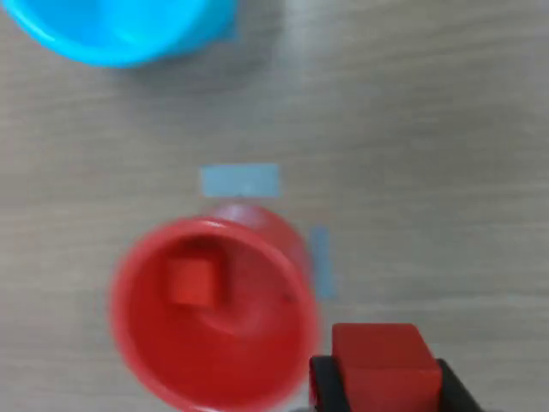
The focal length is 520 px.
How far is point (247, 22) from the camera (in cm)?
27.2
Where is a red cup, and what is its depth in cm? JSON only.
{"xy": [214, 319], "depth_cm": 31.0}
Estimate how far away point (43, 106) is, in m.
0.300
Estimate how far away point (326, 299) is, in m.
0.301
